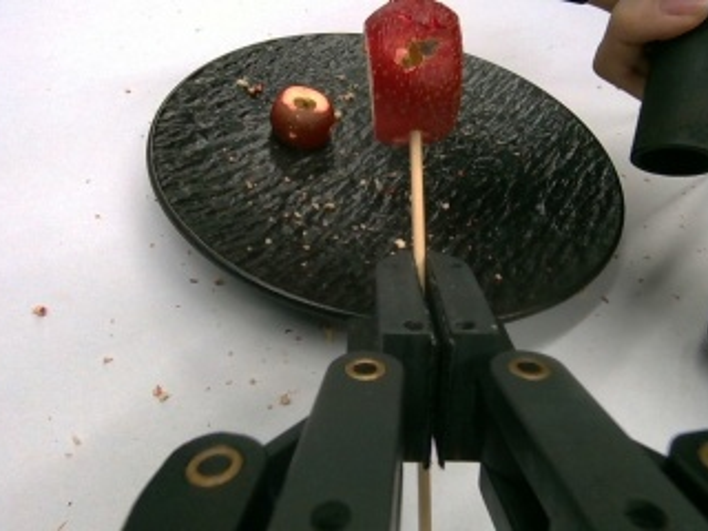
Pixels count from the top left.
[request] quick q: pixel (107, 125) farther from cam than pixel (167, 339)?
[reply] Yes.
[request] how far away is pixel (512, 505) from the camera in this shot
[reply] Around 0.068 meters.
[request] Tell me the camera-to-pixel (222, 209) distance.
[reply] Around 0.183 meters.
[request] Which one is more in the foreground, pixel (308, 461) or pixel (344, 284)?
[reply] Pixel (308, 461).
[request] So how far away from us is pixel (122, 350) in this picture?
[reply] Around 0.160 meters.
